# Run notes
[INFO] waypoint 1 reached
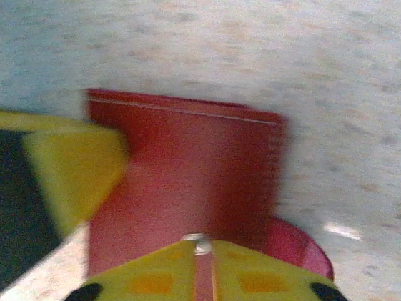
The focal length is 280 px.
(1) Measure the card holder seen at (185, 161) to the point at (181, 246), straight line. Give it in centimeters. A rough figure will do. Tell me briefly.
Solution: About 3 centimetres.
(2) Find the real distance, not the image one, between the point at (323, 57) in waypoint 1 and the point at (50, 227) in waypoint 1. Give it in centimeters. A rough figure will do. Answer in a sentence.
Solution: The distance is about 10 centimetres.
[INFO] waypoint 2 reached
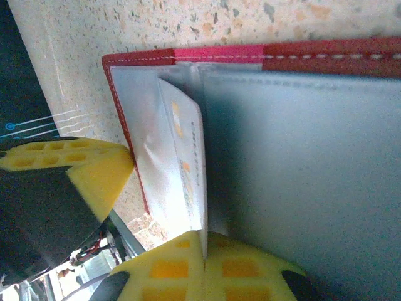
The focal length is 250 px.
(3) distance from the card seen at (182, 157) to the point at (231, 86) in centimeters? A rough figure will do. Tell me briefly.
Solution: 3 centimetres
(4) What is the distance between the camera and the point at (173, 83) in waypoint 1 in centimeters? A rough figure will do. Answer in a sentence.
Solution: I'd estimate 11 centimetres.
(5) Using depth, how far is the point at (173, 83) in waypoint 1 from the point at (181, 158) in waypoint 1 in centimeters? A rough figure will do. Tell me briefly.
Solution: Close to 3 centimetres.
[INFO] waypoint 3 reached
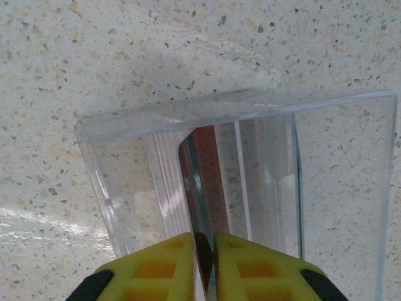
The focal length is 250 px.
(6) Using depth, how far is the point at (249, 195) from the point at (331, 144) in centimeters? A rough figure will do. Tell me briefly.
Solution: About 6 centimetres.
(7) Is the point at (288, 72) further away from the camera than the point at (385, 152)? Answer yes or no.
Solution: no
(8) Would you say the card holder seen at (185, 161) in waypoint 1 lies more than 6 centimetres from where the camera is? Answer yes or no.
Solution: yes
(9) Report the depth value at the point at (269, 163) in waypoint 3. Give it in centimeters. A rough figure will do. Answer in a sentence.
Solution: It's roughly 15 centimetres from the lens.
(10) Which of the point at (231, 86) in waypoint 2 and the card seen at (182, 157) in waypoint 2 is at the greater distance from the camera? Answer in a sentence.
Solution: I'd go with the card seen at (182, 157) in waypoint 2.
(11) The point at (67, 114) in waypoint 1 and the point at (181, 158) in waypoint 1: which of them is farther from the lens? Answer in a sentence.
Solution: It would be the point at (67, 114) in waypoint 1.
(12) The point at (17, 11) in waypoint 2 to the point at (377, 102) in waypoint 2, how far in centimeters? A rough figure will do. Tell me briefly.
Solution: Roughly 53 centimetres in a straight line.
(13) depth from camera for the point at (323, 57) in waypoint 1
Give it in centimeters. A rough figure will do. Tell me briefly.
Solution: Looks like 9 centimetres.
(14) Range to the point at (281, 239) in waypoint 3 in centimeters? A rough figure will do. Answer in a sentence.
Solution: Its depth is about 16 centimetres.
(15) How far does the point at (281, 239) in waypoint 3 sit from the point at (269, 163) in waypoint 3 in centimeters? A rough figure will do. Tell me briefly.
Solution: About 6 centimetres, straight-line.
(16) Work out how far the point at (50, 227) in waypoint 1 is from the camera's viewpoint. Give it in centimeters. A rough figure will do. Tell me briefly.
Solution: About 8 centimetres.
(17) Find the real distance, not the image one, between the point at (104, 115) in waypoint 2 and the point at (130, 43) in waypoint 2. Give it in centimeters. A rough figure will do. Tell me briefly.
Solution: Around 10 centimetres.
